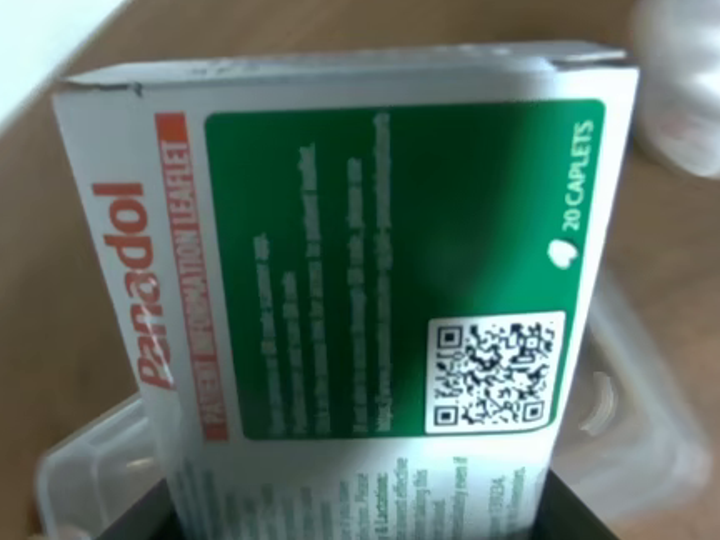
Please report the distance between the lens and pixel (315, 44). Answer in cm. 37.8 centimetres
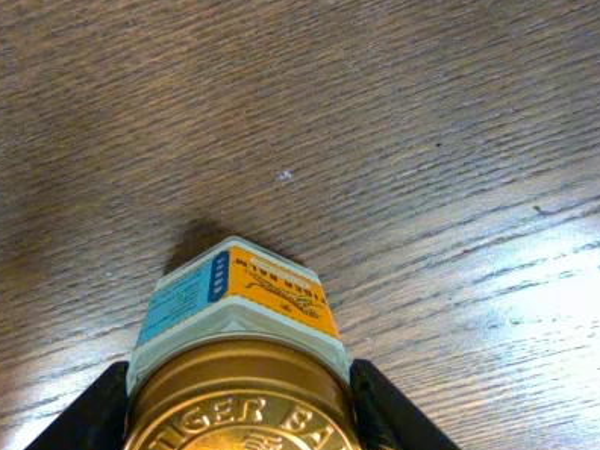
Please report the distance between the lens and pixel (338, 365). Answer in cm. 9.2 centimetres
